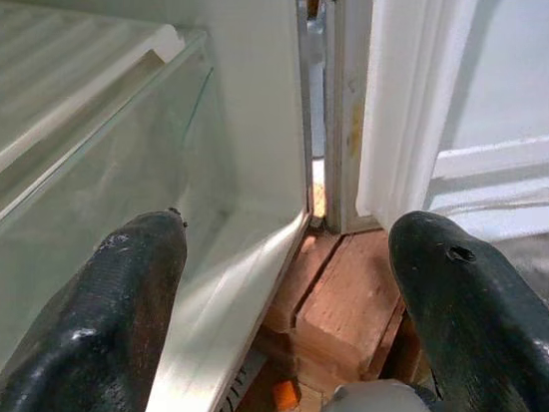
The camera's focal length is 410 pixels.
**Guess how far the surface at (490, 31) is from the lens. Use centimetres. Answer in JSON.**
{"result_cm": 31.5}

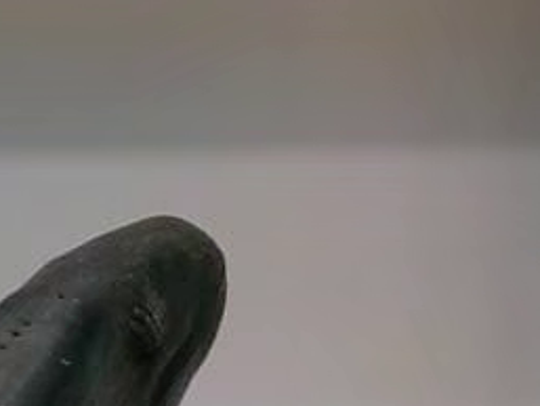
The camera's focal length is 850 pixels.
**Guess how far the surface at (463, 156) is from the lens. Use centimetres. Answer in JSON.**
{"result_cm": 16.6}

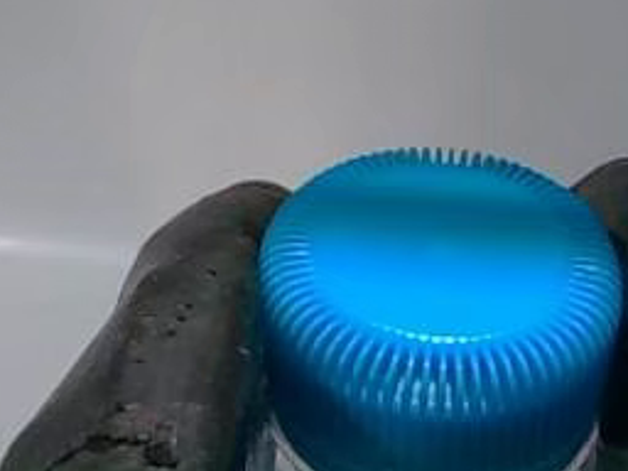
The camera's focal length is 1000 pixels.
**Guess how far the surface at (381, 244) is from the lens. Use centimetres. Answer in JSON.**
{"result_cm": 7.9}

